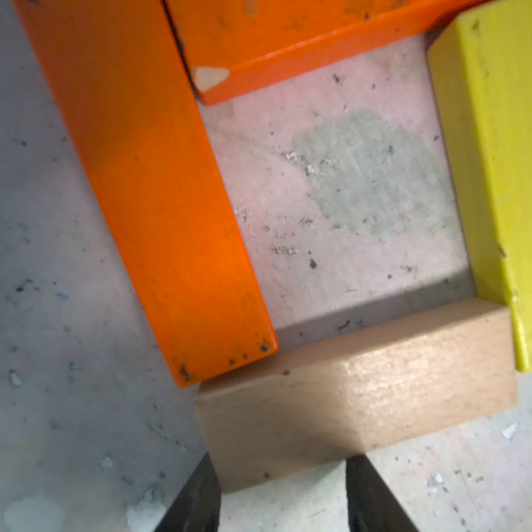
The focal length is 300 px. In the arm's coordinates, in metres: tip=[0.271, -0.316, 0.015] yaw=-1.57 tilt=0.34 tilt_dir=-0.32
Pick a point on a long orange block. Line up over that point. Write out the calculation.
Long orange block: pixel (153, 193)
Where the gripper would land: (283, 454)
Error right in the image ~ -0.030 m
Error up in the image ~ 0.073 m
Image right, in the arm's axes = (cos(yaw), sin(yaw)) = (cos(-1.57), sin(-1.57)) = (0.001, -1.000)
Image up, in the arm's axes = (-sin(yaw), cos(yaw)) = (1.000, 0.001)
Move = error right * image right + error up * image up = -0.030 * (0.001, -1.000) + 0.073 * (1.000, 0.001) = (0.073, 0.030) m
New position = tip + move = (0.271, -0.316) + (0.073, 0.030) = (0.344, -0.286) m
Length of the move = sqrt(0.073**2 + 0.030**2) = 0.079 m
Already lined up (within 0.02 m)? 0.079 >= 0.02, so no
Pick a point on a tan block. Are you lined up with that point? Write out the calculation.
Tan block: pixel (356, 401)
Where the gripper would land: (283, 454)
Error right in the image ~ 0.019 m
Error up in the image ~ 0.022 m
Image right, in the arm's axes = (cos(yaw), sin(yaw)) = (cos(-1.57), sin(-1.57)) = (0.001, -1.000)
Image up, in the arm's axes = (-sin(yaw), cos(yaw)) = (1.000, 0.001)
Move = error right * image right + error up * image up = 0.019 * (0.001, -1.000) + 0.022 * (1.000, 0.001) = (0.022, -0.019) m
New position = tip + move = (0.271, -0.316) + (0.022, -0.019) = (0.293, -0.335) m
Length of the move = sqrt(0.022**2 + (-0.019)**2) = 0.029 m
Lined up (within 0.02 m)? 0.029 >= 0.02, so no
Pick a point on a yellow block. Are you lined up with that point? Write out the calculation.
Yellow block: pixel (521, 185)
Where the gripper would land: (283, 454)
Error right in the image ~ 0.061 m
Error up in the image ~ 0.076 m
Image right, in the arm's axes = (cos(yaw), sin(yaw)) = (cos(-1.57), sin(-1.57)) = (0.001, -1.000)
Image up, in the arm's axes = (-sin(yaw), cos(yaw)) = (1.000, 0.001)
Move = error right * image right + error up * image up = 0.061 * (0.001, -1.000) + 0.076 * (1.000, 0.001) = (0.076, -0.061) m
New position = tip + move = (0.271, -0.316) + (0.076, -0.061) = (0.347, -0.377) m
Length of the move = sqrt(0.076**2 + (-0.061)**2) = 0.097 m
Lined up (within 0.02 m)? 0.097 >= 0.02, so no
